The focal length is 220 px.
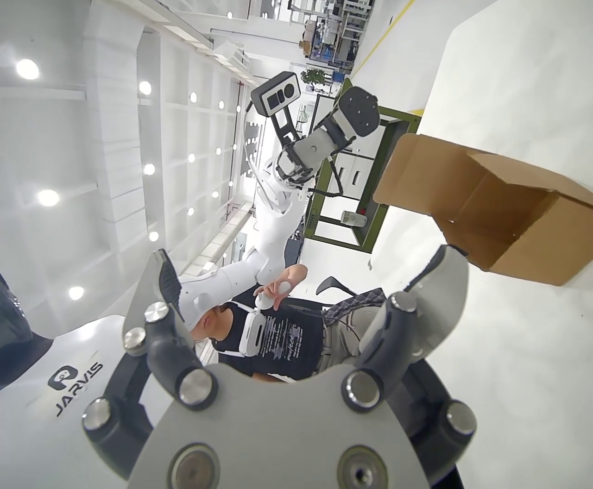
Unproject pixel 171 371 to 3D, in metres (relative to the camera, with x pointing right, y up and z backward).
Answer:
(-0.034, -0.038, -0.064)

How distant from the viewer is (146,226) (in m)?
4.514

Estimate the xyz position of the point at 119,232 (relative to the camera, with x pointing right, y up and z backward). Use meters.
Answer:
(-3.088, 0.151, -4.004)

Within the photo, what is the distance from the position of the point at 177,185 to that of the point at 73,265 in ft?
8.224

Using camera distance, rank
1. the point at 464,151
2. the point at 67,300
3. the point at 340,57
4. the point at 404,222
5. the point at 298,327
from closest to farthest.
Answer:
1. the point at 464,151
2. the point at 404,222
3. the point at 298,327
4. the point at 67,300
5. the point at 340,57

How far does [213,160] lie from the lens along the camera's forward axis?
6.109 meters

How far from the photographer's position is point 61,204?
317.1 cm

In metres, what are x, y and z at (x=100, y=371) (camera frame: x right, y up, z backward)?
(-0.254, -0.178, -0.286)

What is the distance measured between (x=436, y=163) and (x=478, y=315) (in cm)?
20.8

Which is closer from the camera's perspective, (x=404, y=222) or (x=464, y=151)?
(x=464, y=151)

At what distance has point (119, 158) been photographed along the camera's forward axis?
12.186ft

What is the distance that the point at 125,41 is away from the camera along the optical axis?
325.5 centimetres

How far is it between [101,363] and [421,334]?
0.402 m

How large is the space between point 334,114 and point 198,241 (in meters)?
6.480

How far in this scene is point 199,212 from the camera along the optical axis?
240.16 inches

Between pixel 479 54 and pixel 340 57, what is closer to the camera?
pixel 479 54

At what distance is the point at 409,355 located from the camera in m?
0.067

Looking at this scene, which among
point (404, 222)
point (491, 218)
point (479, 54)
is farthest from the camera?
point (404, 222)

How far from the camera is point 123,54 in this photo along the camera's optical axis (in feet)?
10.832

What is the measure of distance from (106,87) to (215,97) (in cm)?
281.6

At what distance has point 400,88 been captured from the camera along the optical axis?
7.001ft

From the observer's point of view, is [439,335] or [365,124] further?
[365,124]

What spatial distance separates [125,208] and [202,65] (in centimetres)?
374.2
